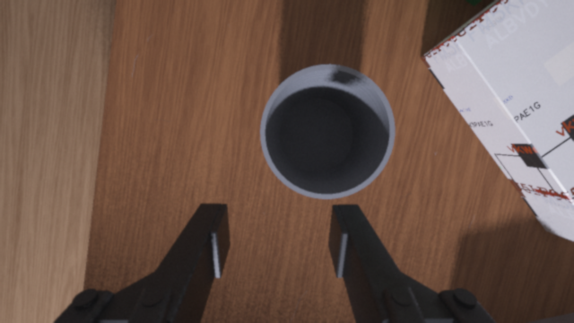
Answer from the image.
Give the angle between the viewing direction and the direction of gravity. 6 deg
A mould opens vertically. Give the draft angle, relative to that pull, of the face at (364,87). 1 deg
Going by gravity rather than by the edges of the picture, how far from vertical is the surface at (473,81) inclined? 0 deg
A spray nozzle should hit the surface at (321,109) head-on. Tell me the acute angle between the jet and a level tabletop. 90 deg
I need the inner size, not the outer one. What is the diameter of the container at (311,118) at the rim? 0.063 m
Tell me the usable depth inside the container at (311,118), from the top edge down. 0.087 m
